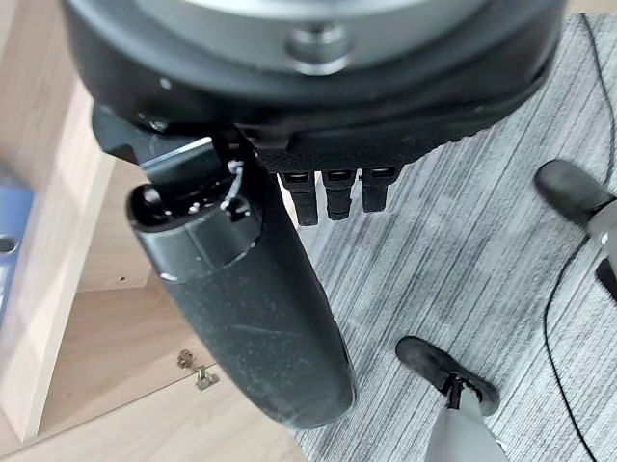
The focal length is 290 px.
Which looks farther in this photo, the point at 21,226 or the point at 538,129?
the point at 538,129

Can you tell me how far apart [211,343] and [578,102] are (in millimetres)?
710

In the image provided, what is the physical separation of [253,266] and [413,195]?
609 mm

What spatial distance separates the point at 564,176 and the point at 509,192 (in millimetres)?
81

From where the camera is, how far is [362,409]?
64.6 centimetres

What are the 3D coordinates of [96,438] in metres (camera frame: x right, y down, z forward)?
(-0.293, 0.281, 0.421)

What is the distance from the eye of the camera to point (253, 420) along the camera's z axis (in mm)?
613

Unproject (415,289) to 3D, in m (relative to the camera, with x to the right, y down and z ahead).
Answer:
(0.232, 0.100, 0.609)

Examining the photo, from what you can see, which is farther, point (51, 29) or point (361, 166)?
point (51, 29)

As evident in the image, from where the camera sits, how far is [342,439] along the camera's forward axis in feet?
2.166

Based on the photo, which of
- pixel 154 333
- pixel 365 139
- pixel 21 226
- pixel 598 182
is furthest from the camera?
pixel 154 333

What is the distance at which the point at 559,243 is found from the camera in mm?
506

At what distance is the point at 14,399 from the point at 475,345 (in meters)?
0.717

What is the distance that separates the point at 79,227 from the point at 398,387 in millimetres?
619

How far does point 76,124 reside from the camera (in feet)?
1.100

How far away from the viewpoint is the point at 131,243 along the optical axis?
731 mm

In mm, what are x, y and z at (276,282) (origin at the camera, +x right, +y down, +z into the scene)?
(-7, 10, 74)

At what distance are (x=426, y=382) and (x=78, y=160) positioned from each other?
67.6 centimetres

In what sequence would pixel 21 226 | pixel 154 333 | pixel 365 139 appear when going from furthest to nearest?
1. pixel 154 333
2. pixel 21 226
3. pixel 365 139

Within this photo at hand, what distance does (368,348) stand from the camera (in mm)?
647

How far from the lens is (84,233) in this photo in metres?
0.332

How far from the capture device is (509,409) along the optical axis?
1.723 ft

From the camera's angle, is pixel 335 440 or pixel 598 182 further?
pixel 335 440
